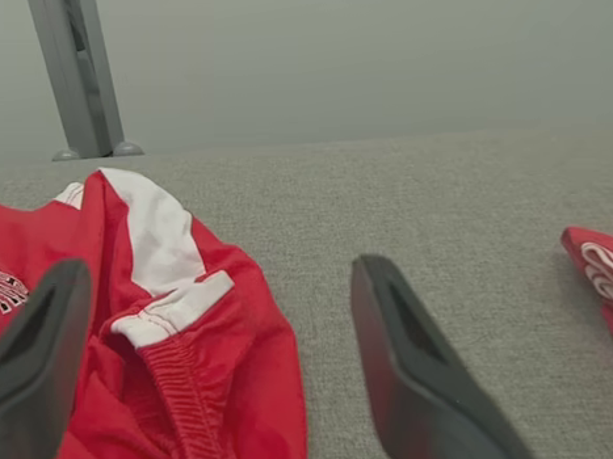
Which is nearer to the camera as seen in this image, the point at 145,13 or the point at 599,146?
the point at 599,146

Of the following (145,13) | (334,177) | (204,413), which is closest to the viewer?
(204,413)

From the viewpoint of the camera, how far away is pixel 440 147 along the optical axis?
18.75 inches

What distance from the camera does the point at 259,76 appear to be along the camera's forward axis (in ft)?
2.445

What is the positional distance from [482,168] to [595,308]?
150mm

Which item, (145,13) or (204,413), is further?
(145,13)

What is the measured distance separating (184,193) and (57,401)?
0.348 meters

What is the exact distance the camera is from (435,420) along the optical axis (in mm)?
78

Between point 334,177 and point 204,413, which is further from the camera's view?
point 334,177

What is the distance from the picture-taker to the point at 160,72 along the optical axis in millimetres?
741

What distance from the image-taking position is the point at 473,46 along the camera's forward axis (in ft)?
2.397

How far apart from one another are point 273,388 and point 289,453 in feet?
0.089

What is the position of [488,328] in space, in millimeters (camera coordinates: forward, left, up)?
(304, -80, -44)

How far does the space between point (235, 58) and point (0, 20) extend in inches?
10.52

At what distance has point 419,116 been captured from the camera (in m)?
0.776

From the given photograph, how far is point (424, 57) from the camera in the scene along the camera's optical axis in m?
0.737

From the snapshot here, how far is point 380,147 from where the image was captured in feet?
1.578

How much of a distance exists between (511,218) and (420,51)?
395 millimetres

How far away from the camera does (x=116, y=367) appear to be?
24.0 cm

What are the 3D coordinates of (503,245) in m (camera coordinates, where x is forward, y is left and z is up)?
(0.362, -0.103, -0.009)

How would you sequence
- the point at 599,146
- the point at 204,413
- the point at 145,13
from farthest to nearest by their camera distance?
the point at 145,13, the point at 599,146, the point at 204,413

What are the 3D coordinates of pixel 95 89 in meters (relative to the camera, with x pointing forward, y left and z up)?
(0.750, 0.254, 0.169)

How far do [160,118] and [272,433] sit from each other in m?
0.603
